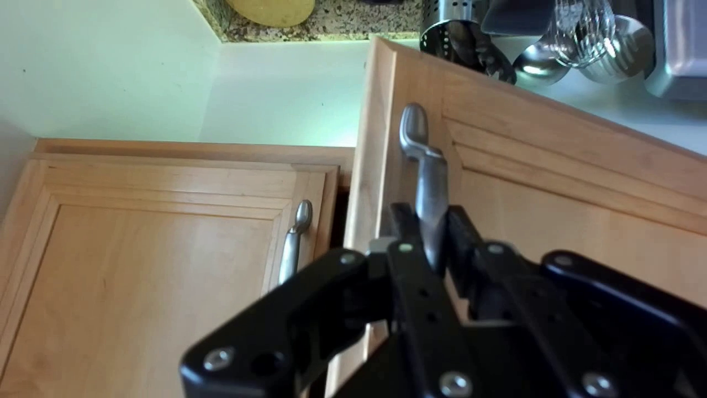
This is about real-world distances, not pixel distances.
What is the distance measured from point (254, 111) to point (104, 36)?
0.924 ft

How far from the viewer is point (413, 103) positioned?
0.645 feet

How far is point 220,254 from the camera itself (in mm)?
380

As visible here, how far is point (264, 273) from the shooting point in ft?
1.199

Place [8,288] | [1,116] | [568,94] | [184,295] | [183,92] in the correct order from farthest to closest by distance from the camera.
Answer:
[183,92] > [568,94] > [1,116] > [8,288] > [184,295]

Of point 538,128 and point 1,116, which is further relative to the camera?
point 1,116

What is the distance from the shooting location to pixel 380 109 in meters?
0.194

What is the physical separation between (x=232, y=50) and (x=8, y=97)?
1.551 ft

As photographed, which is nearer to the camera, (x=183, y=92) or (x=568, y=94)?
(x=568, y=94)

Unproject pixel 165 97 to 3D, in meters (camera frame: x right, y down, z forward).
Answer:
(-0.342, -0.185, 0.727)

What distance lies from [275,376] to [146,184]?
0.383 m

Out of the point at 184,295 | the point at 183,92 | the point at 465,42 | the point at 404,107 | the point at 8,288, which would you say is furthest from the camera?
the point at 183,92

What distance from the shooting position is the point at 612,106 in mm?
689

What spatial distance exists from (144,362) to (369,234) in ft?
0.969

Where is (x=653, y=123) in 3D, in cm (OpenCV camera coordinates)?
(49.0, -12.6, 66.7)

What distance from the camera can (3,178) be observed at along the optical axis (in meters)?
0.460

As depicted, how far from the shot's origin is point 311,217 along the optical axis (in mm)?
364

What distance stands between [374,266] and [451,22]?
23.66 inches

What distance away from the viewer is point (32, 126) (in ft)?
1.627

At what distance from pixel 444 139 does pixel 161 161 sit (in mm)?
322

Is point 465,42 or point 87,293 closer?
point 87,293

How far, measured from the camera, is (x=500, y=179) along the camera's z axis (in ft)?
0.728

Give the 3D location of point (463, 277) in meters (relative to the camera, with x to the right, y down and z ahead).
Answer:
(0.038, 0.028, 0.144)
